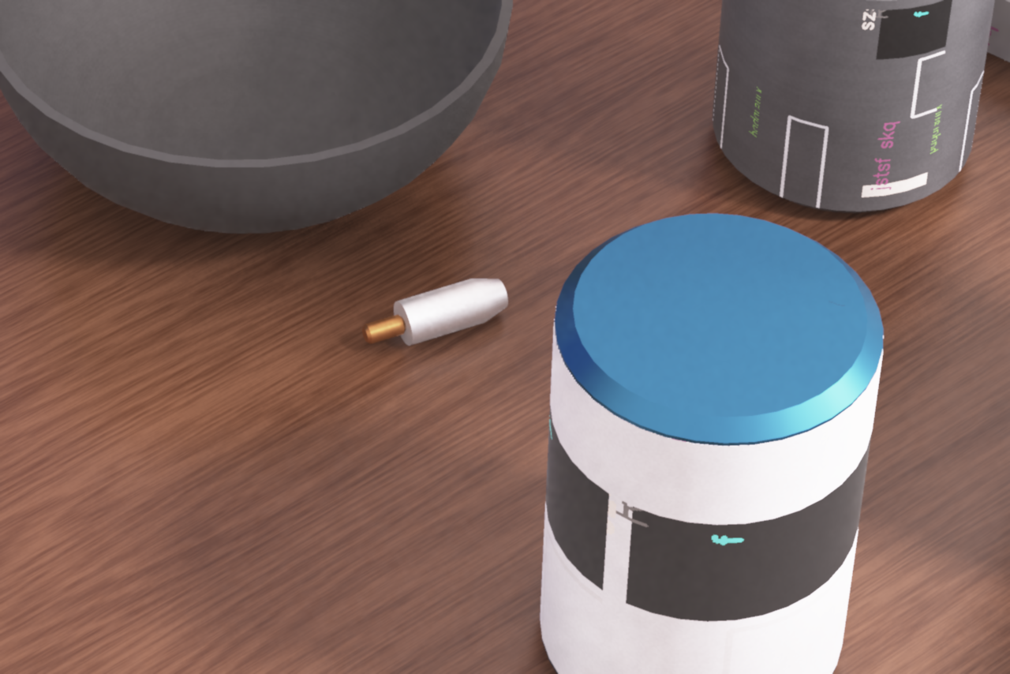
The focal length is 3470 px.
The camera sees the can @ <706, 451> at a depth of 75.6 cm.
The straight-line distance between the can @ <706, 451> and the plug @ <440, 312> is 17.7 cm.
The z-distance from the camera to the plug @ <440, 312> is 91.9 cm.
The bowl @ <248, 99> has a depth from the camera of 99.0 cm.
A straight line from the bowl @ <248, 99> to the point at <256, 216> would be 8.6 cm long.
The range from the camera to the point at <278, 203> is 90.7 cm.
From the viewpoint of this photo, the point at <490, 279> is 92.9 cm away.
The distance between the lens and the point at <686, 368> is 76.5 cm.
